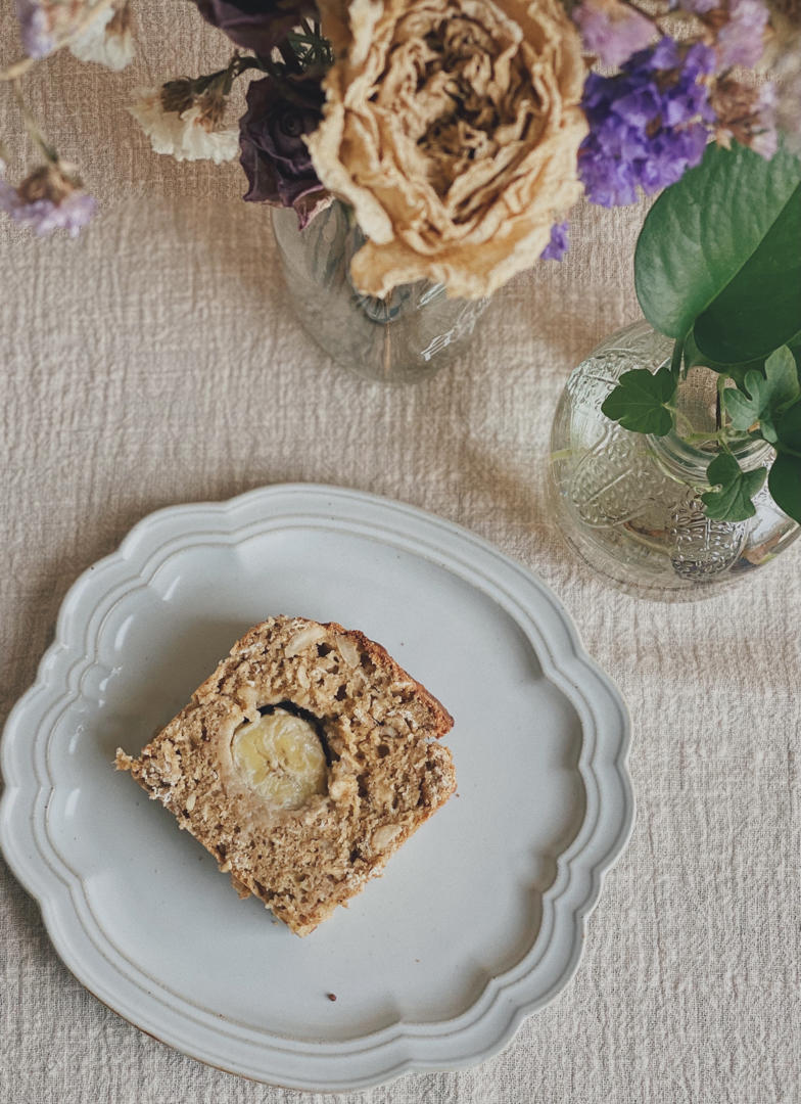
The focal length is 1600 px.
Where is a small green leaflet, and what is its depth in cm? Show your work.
Position in the image: (643, 401)
Edges: (608, 417), (675, 383)
Size in the image = √((675 - 608)² + (417 - 383)²) = 75 px
Real size ≈ 2.3 cm
Distance = focal length · real size / size in the image = 1600 · 2.3 / 75 = 49.1 cm
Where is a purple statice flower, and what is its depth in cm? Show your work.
Position in the image: (645, 123)
Edges: (594, 202), (695, 43)
Size in the image = √((695 - 594)² + (202 - 43)²) = 188 px
Real size ≈ 4.4 cm
Distance = focal length · real size / size in the image = 1600 · 4.4 / 188 = 37.4 cm
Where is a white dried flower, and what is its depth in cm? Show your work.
Position in the image: (184, 129)
Edges: (130, 106), (237, 152)
Size in the image = √((237 - 130)² + (152 - 106)²) = 116 px
Real size ≈ 3.2 cm
Distance = focal length · real size / size in the image = 1600 · 3.2 / 116 = 44.1 cm
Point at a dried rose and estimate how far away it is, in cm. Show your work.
Position in the image: (281, 141)
Edges: (282, 80), (301, 225)
Size in the image = √((301 - 282)² + (225 - 80)²) = 146 px
Real size ≈ 4.0 cm
Distance = focal length · real size / size in the image = 1600 · 4.0 / 146 = 43.8 cm
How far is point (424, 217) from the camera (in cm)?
36.8
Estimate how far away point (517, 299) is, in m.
0.601
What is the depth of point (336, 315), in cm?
56.3
